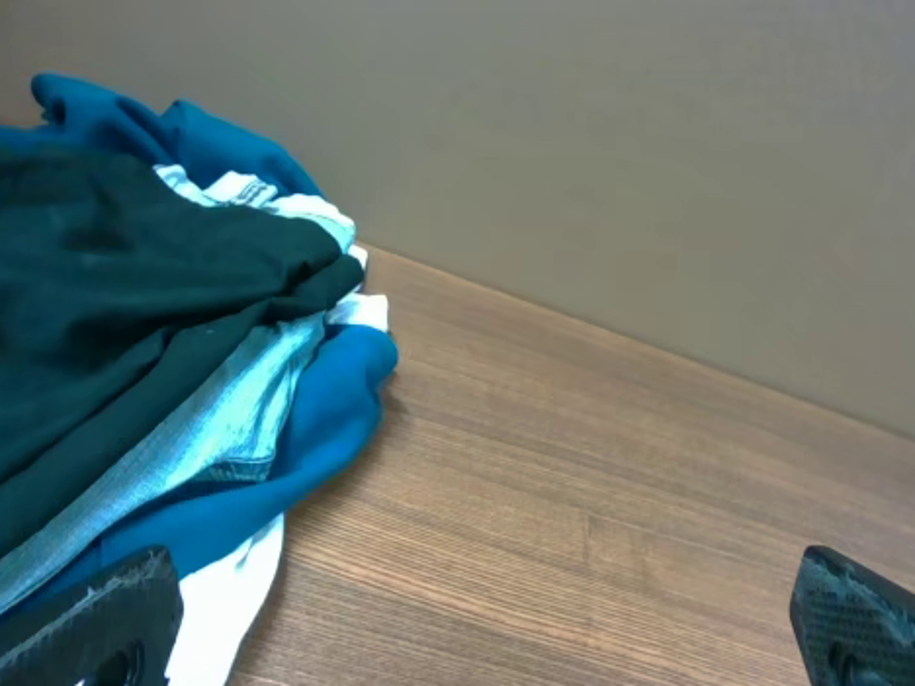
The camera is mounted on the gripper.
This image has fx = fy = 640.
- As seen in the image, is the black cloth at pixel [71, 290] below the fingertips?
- No.
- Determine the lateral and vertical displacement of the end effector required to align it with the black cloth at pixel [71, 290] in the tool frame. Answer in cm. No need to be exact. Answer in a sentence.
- The gripper should go 20 centimetres to the left and 3 centimetres down.
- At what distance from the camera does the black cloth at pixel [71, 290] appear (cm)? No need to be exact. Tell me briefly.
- 30 centimetres or so.
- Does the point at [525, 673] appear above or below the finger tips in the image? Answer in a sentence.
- The point at [525, 673] appears below the finger tips in the image.
